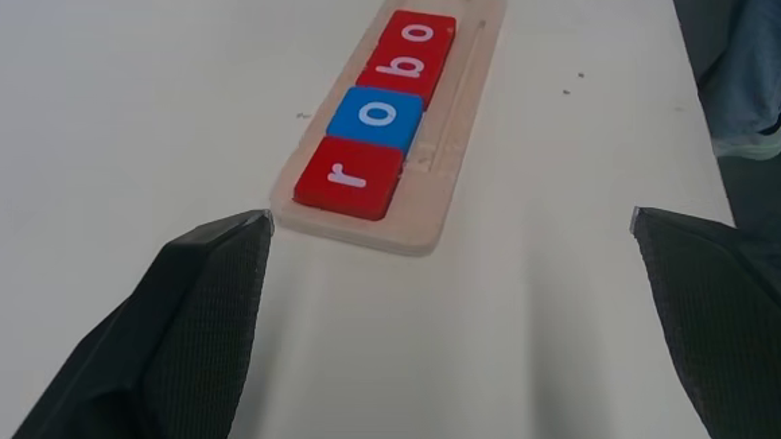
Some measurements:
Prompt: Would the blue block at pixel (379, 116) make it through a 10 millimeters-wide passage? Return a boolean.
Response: False

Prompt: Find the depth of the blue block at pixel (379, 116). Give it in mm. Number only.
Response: 213

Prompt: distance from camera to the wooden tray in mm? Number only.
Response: 186

